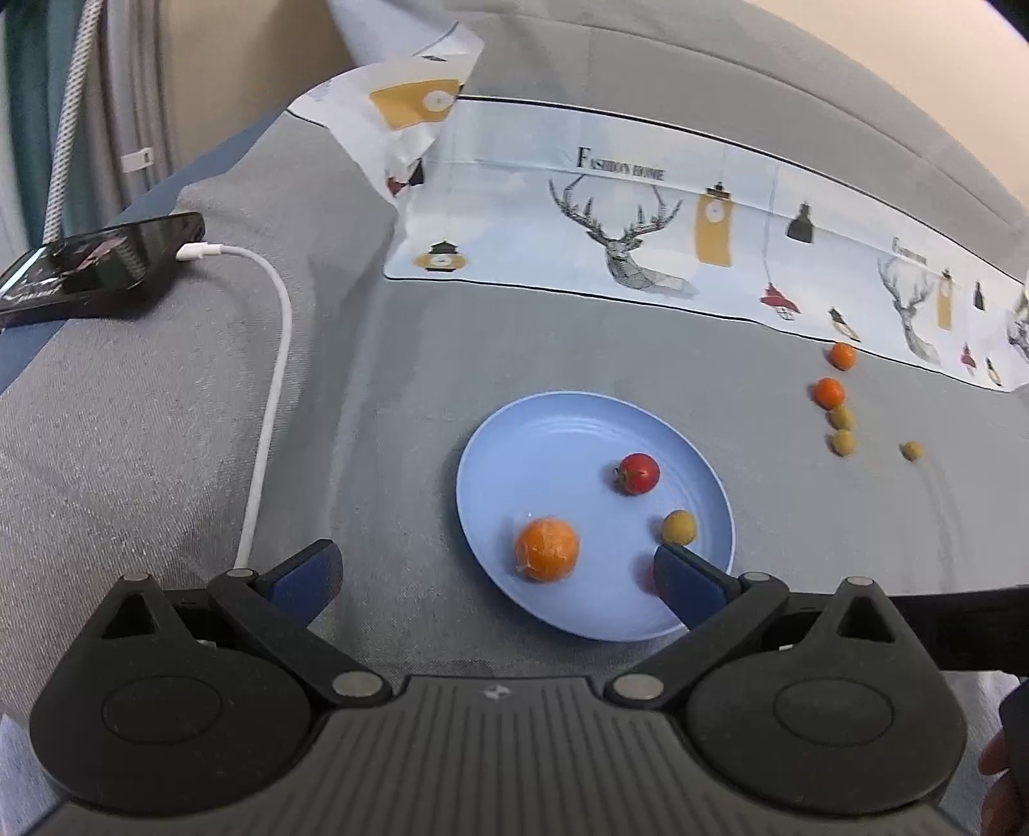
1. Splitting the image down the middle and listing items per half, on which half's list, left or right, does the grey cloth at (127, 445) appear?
Left.
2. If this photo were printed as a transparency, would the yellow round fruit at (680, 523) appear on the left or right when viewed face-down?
Left.
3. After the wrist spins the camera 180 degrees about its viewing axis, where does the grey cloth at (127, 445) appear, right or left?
Right.
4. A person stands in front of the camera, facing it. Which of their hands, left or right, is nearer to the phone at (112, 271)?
Right.
